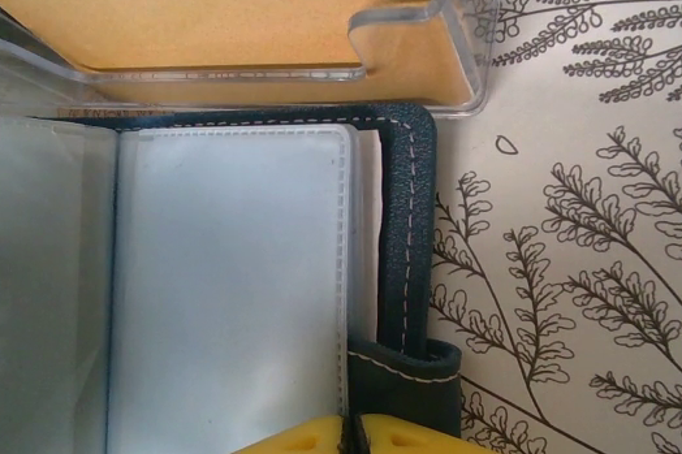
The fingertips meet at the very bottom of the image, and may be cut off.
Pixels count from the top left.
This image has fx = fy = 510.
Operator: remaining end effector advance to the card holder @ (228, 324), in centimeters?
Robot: 1.2 cm
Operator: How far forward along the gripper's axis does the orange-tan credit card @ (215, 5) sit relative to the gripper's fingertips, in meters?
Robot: 0.018 m
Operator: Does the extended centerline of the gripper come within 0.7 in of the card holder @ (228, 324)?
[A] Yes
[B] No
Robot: B
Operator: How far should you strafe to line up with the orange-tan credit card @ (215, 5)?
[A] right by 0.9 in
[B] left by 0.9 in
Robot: B
